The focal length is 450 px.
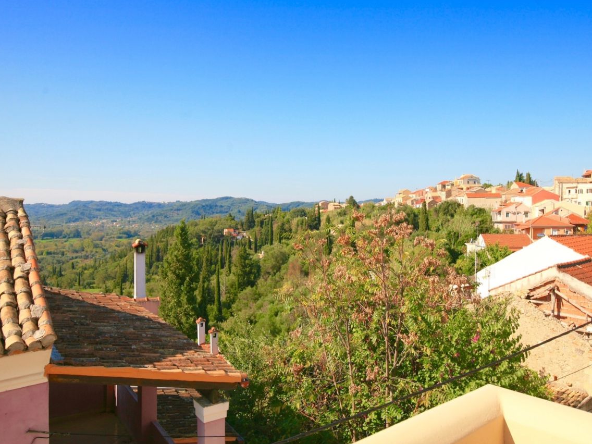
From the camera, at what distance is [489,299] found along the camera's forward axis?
7927 mm

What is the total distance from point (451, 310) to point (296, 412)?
2.58 meters

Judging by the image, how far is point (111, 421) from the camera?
6.12m

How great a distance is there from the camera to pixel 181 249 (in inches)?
1092

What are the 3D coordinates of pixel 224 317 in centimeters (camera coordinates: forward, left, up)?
(3242, 515, -690)

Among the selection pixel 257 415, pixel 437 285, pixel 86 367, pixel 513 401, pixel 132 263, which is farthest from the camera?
pixel 132 263

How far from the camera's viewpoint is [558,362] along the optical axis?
8.63 meters

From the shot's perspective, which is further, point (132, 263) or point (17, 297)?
point (132, 263)

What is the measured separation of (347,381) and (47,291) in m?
4.56

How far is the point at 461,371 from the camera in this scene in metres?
5.73

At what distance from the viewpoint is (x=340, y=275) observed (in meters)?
5.86

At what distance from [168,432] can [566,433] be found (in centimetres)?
503

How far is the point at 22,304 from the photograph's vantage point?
3570 mm

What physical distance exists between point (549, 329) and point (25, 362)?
9.09 meters

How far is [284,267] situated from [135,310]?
28831 millimetres

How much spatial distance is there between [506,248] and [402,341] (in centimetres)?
2559

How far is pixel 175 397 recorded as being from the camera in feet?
24.2

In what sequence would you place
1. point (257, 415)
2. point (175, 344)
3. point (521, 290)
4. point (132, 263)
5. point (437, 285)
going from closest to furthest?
point (175, 344)
point (437, 285)
point (257, 415)
point (521, 290)
point (132, 263)

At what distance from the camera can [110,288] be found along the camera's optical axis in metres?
45.0

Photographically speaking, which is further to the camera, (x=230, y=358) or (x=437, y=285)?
(x=230, y=358)

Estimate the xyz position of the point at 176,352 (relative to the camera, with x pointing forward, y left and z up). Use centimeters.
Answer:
(455, 121, -132)

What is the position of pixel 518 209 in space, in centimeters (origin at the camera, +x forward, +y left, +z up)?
(5404, -2708, 153)
